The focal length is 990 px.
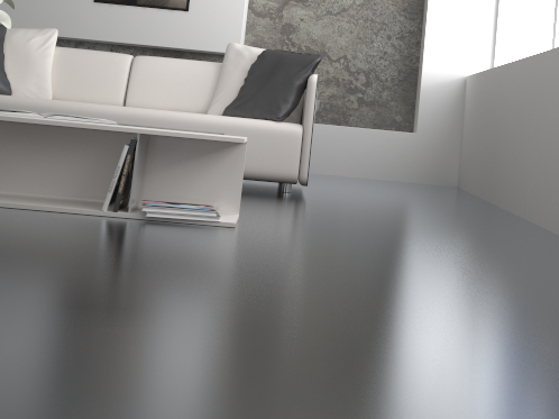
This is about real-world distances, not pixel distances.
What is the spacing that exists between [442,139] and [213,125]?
2.85m

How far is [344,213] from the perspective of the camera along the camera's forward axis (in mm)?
4553

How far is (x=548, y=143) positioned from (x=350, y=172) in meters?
3.14

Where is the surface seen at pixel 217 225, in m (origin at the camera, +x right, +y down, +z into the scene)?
(-0.22, 0.05, 3.61)

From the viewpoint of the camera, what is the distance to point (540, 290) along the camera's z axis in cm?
276

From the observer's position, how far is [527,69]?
17.6ft

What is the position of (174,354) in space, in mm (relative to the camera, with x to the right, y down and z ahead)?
(-169, 230, 1717)

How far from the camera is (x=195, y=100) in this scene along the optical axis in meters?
5.96

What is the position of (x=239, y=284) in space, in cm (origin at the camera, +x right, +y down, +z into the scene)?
(-9, 17, 244)

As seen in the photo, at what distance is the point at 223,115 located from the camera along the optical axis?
5.78m

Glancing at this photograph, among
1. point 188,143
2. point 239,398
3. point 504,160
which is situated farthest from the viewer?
point 504,160

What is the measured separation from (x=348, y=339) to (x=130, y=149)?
1.84 metres

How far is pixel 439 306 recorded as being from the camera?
2.38 metres

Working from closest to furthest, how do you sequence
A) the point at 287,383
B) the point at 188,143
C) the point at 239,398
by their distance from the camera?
the point at 239,398 → the point at 287,383 → the point at 188,143

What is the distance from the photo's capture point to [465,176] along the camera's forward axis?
7388 mm

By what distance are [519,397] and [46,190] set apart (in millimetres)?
2620

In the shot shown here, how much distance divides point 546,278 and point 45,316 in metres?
1.64

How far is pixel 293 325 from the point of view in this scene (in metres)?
2.03

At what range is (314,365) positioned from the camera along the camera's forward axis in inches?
67.6

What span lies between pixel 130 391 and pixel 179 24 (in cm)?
652

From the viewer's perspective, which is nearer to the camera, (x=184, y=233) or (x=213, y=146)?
(x=184, y=233)

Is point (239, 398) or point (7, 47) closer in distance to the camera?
point (239, 398)

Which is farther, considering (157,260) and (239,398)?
(157,260)
